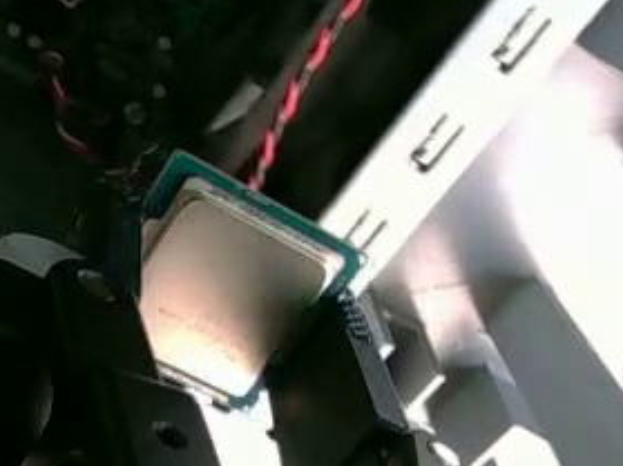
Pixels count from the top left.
Q1. Distance between pixel 251,259 and pixel 601,462 please
I need it in inches. Digits only.
A1. 7.7

Q2. I want the one farther from the camera, pixel 81,355 or pixel 465,208.
A2. pixel 465,208

Q3. Not the pixel distance, the real one: how far is pixel 52,375 from pixel 81,355? I need it in inches. Digits only.
A3. 0.3

Q4. Not the pixel distance, the real one: how far is pixel 275,364 from pixel 61,366? I need it in inches. Digits only.
A4. 2.6

Q5. Of pixel 601,462 and pixel 52,375, which is a longer way from the camera?
A5. pixel 601,462

Q6. What is the distance between the camera and pixel 275,364? I need it in inches. Digits only.
A6. 6.1

Q7. Checking: how far is pixel 251,259 from my camera right now? I need it in inches. Digits only.
A7. 5.7

Q8. Pixel 61,366 is how far from the camera? I need it in inches. Digits only.
A8. 3.7

